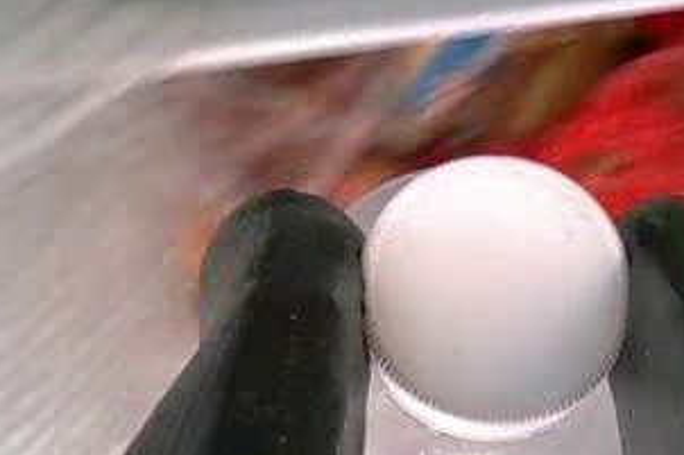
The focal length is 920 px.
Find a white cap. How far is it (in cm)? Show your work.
Position in the image: (494, 261)
Edge pixels: (496, 157), (496, 440)
Span in the image = 440 − 157 = 283 px
True span ≈ 2.9 cm
Depth = focal length × true span / span in the image = 920 × 2.9 / 283 = 9.4 cm
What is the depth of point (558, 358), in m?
0.091
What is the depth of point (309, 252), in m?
0.091
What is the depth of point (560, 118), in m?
0.518
